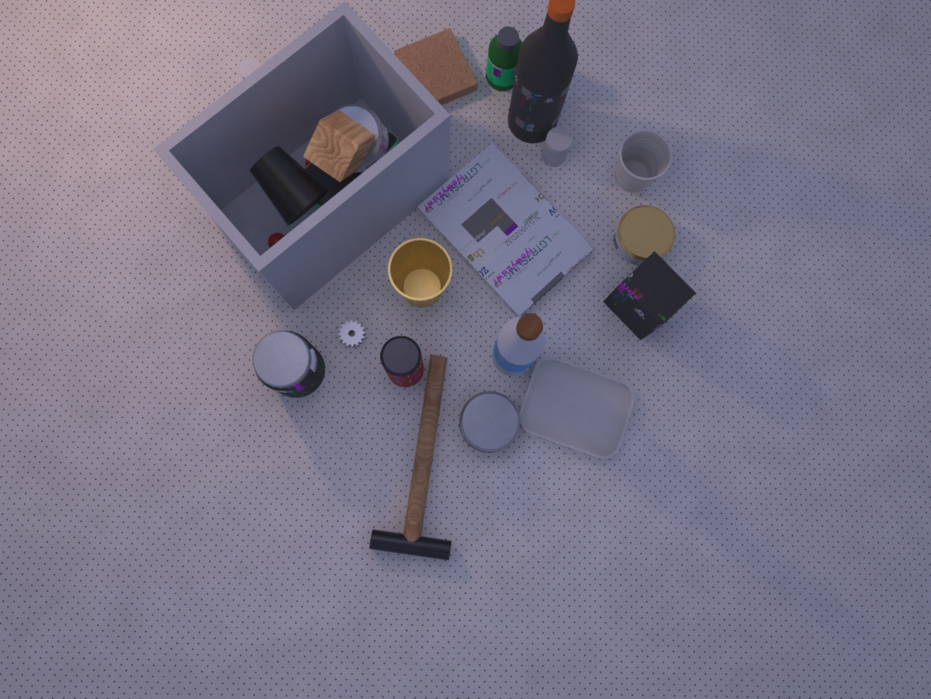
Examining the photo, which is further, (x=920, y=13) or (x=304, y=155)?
(x=920, y=13)

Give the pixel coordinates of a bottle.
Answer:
(519,344)

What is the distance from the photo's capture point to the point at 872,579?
1089mm

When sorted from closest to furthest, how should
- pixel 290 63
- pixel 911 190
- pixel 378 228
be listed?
pixel 290 63
pixel 378 228
pixel 911 190

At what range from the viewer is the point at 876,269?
1.16 metres

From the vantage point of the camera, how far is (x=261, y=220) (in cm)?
114.2

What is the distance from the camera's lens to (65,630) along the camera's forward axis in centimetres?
104.7

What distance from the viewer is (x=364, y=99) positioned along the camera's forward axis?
3.831 feet

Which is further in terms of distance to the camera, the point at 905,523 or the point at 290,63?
the point at 905,523

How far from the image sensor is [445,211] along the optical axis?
1.13 metres

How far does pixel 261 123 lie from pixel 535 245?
0.42m

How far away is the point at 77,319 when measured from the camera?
111.4cm

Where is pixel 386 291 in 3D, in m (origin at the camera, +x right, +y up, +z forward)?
(-0.116, 0.085, 1.133)

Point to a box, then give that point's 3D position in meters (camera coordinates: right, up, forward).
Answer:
[439,66], at (-0.039, 0.428, 1.168)

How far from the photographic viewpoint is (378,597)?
1065 mm

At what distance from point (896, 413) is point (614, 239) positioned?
0.48m

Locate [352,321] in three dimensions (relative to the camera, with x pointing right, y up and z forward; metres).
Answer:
(-0.162, 0.040, 1.110)

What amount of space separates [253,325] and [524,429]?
0.42 m

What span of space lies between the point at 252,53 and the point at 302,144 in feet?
0.56
